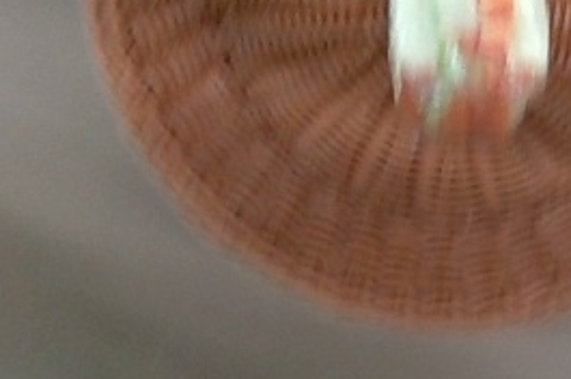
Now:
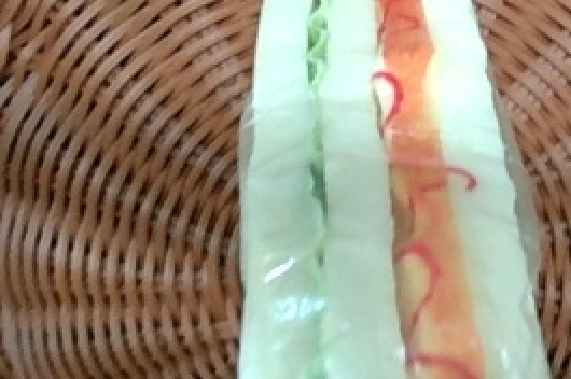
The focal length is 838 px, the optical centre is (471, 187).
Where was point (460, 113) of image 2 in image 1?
out of view
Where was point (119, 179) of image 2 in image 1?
out of view
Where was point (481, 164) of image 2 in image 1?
out of view
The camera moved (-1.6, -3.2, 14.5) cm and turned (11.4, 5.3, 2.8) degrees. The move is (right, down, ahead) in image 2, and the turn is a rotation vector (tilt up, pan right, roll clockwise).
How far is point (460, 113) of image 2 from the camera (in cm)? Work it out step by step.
In image 1: out of view, so can't triangulate
Depth ≈ 16.1 cm
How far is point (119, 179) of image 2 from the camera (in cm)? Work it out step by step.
In image 1: out of view, so can't triangulate
Depth ≈ 22.7 cm
